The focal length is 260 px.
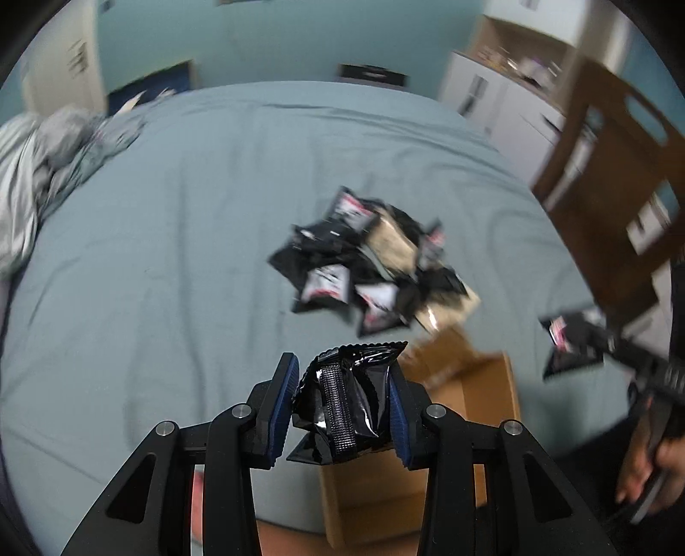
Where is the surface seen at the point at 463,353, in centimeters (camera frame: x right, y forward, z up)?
(10.0, 19.3, -4.9)

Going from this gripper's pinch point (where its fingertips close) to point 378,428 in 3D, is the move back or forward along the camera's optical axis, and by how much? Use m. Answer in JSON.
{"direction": "back", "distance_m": 0.040}

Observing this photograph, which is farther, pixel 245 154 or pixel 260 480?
pixel 245 154

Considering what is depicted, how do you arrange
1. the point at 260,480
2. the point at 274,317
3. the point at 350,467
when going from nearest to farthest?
the point at 260,480, the point at 350,467, the point at 274,317

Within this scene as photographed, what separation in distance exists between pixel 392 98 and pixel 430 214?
1.923ft

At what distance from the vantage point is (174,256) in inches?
11.13

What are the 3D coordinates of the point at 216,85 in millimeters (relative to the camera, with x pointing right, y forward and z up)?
(-792, 1167, 1331)

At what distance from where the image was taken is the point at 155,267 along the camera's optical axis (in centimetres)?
27.1

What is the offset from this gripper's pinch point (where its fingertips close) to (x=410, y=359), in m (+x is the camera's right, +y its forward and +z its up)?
(0.050, 0.048, -0.013)

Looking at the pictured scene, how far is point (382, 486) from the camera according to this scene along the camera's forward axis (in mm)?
202

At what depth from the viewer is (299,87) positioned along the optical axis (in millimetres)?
634

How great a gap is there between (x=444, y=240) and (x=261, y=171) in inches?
11.98

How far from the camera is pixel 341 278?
0.270m

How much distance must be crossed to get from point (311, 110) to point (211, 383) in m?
0.617

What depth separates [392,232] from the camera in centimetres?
30.3

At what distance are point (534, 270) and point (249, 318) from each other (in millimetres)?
447

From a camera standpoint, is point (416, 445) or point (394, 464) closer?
point (416, 445)

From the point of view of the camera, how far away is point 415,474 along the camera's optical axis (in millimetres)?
211

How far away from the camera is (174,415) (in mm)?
199

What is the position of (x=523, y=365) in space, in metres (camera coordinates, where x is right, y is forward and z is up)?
(0.241, 0.277, -0.095)

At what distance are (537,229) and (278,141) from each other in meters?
0.555

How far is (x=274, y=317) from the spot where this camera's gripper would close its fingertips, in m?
0.153

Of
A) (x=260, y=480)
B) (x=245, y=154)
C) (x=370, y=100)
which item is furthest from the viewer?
(x=370, y=100)

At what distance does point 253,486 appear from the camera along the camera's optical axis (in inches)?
7.20

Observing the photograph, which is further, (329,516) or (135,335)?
(135,335)

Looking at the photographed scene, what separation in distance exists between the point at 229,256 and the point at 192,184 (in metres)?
0.174

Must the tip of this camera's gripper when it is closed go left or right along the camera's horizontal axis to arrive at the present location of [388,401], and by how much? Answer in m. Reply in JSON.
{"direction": "right", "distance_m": 0.019}
